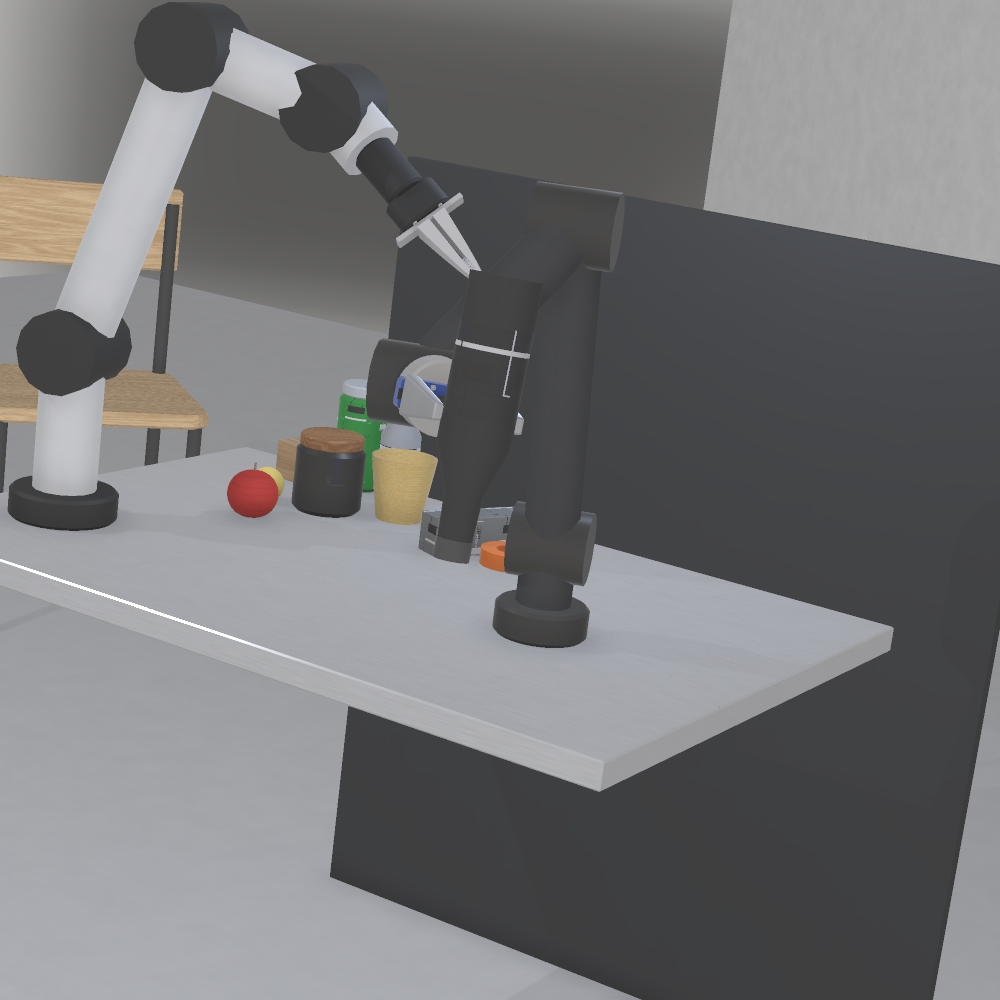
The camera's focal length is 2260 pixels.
Query: In this picture, how far from the camera is the point at (155, 983)? (Unit: metres)
Result: It's about 3.09 m away.
Query: What is the distance between the camera and the cup at (401, 484)? (Unit: metres)
Result: Depth: 2.73 m.
Query: Is it the case that the jar at (329, 472) is closer to the camera than the point at (131, 947)? True or false?
Result: True
Query: Compute the depth difference, the point at (90, 669) minus the point at (565, 595). (Unit: metres)
Result: 1.95 m farther.
Query: i need the depth for the point at (518, 508)
(Unit: metres)
Result: 2.35 m or so.
Query: What distance is the point at (294, 457) from the camera at? (Unit: metres)
Result: About 2.89 m.
Query: Let me know whether the point at (859, 675) is farther from the camera than 4.7 m. True or false?
Result: False
Query: I'd like to know the distance between the jar at (329, 472) and the cup at (401, 484). (Unit: metres)
Result: I'd say 0.09 m.
